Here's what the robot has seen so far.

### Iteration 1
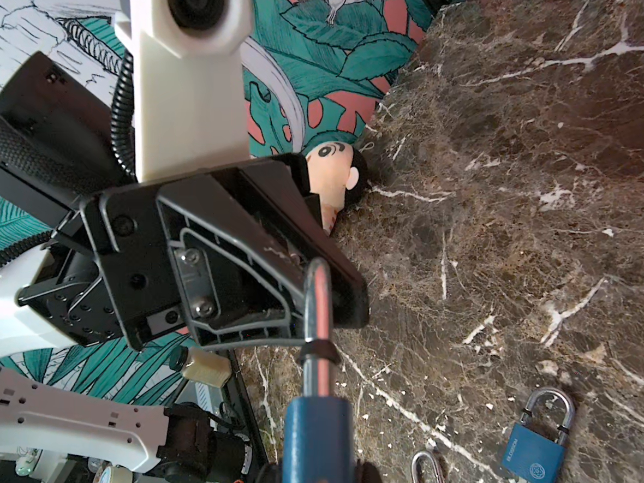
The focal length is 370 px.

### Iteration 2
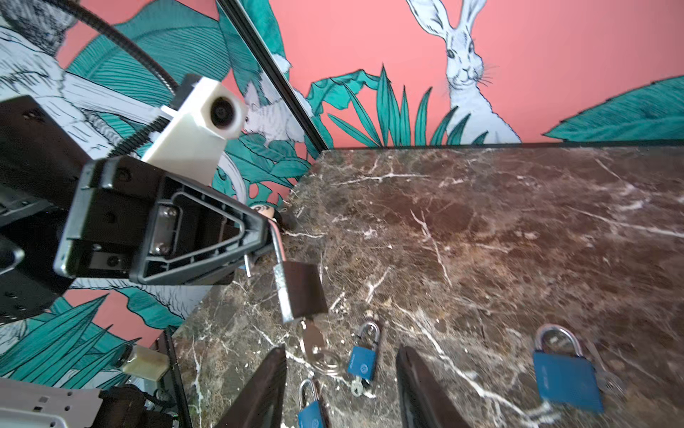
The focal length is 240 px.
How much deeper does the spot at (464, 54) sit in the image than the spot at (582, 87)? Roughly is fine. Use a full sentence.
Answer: The spot at (464, 54) is more remote from the camera than the spot at (582, 87) by 62 mm.
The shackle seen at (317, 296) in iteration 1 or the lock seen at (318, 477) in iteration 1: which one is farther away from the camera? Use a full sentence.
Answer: Between the shackle seen at (317, 296) in iteration 1 and the lock seen at (318, 477) in iteration 1, the more distant from the lens is the shackle.
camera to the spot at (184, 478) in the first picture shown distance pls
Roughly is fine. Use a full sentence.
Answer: The z-distance from the camera to the spot at (184, 478) in the first picture shown is 437 mm.
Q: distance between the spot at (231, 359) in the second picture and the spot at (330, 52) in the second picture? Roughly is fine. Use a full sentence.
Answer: The Euclidean distance from the spot at (231, 359) in the second picture to the spot at (330, 52) in the second picture measures 686 mm.
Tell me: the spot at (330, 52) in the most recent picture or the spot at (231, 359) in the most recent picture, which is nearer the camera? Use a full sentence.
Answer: Depth-wise, of the spot at (330, 52) in the most recent picture and the spot at (231, 359) in the most recent picture, the nearer is the spot at (231, 359) in the most recent picture.
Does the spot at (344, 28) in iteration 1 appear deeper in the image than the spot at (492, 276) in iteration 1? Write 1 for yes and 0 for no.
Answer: 1
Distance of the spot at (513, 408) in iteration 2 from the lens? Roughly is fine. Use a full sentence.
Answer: The spot at (513, 408) in iteration 2 lies at roughly 245 mm from the camera.
